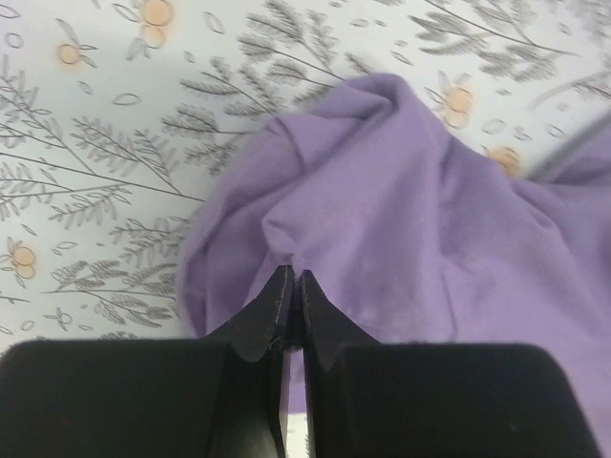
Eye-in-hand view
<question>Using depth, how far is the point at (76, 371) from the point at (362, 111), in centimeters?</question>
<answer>15.0</answer>
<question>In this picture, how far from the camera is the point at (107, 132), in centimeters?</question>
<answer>16.8</answer>
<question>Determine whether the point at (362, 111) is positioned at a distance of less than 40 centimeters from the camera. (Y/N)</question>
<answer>Y</answer>
